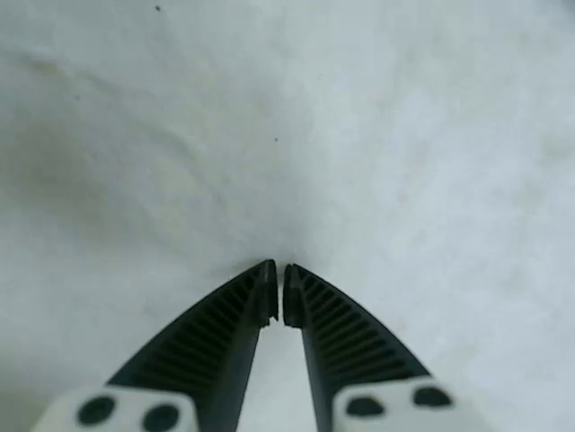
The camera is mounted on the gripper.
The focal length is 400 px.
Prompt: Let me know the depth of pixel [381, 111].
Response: 12.1 centimetres

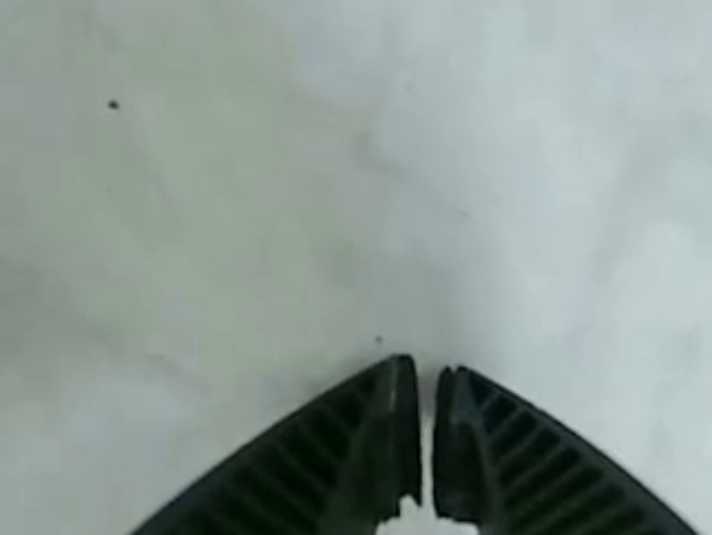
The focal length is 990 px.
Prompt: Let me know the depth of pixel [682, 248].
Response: 10.6 centimetres

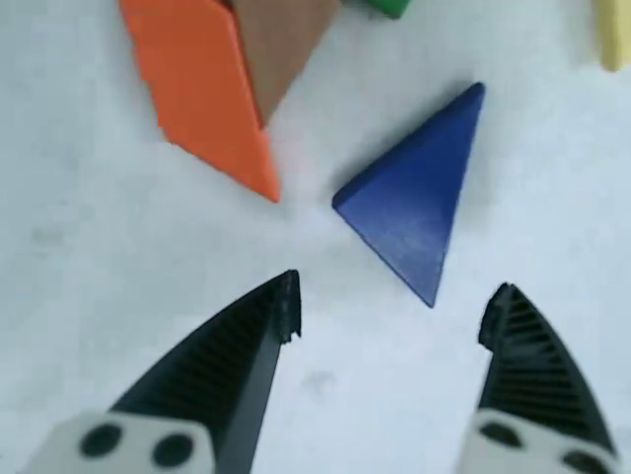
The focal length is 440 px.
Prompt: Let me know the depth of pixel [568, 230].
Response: 13.3 centimetres

